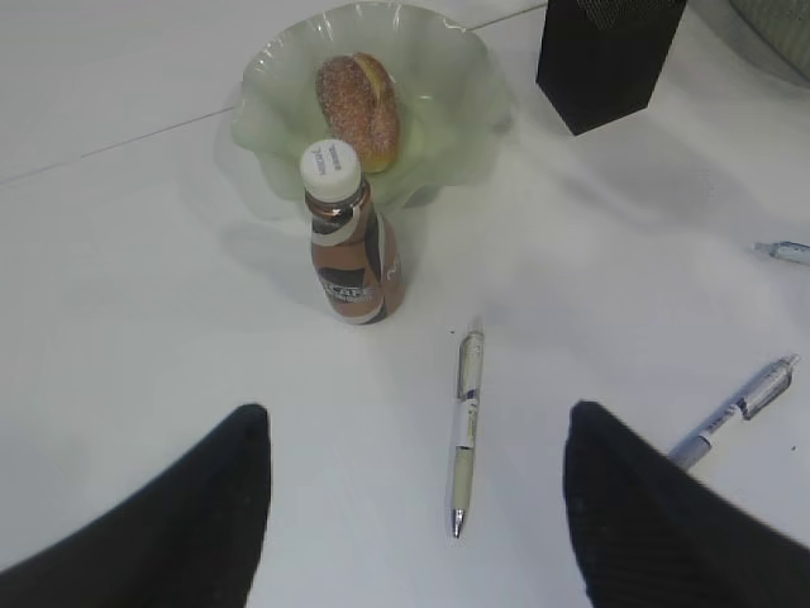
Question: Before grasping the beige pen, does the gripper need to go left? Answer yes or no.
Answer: no

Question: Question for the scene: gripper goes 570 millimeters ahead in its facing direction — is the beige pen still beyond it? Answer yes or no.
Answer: no

